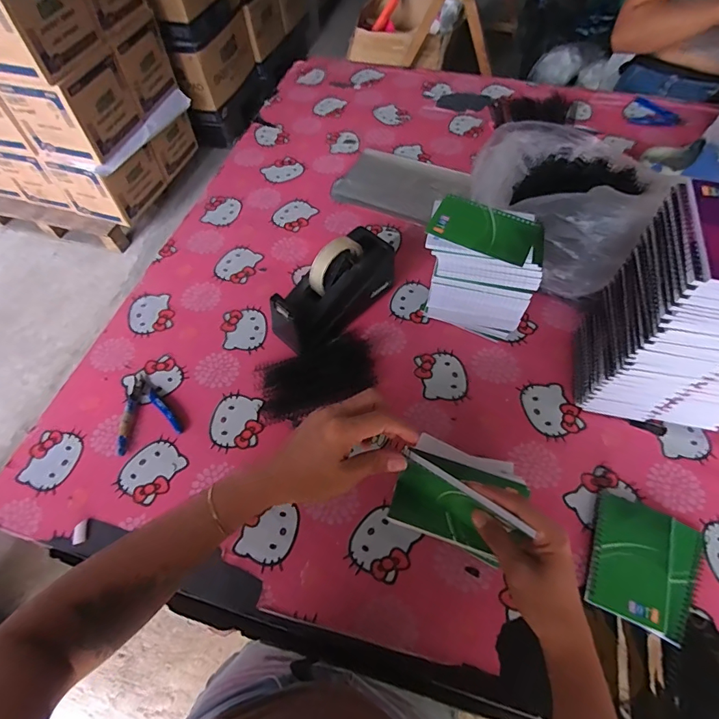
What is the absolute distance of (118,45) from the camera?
1.798 meters

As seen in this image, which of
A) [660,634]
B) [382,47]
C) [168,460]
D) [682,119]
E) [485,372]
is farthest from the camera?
[382,47]

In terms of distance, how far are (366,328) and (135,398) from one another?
1.191 feet

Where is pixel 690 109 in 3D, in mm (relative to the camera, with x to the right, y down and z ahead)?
(758, -573, 1000)

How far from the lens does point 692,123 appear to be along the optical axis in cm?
97.6

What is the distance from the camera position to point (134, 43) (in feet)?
6.194

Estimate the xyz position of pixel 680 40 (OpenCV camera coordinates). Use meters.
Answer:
(0.658, -0.652, 0.892)

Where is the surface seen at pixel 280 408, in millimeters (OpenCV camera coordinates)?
(-115, 71, 633)

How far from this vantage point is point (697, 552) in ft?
1.698

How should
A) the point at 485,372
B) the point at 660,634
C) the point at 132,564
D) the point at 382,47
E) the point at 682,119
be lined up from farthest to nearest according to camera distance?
1. the point at 382,47
2. the point at 682,119
3. the point at 485,372
4. the point at 660,634
5. the point at 132,564

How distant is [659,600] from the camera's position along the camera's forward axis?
1.595 ft

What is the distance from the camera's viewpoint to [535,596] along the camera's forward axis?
36.4 centimetres

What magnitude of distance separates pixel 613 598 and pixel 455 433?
25.0 cm

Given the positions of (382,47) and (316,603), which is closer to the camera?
(316,603)

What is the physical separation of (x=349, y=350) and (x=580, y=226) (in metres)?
0.367

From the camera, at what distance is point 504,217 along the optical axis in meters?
0.576

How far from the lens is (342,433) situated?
37.7cm

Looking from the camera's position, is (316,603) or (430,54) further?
(430,54)

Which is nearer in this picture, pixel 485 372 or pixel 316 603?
pixel 316 603

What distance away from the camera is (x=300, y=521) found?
1.806 ft

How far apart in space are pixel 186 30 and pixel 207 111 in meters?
0.371

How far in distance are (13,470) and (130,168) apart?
182.6 cm

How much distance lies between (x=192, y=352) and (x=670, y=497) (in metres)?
0.703
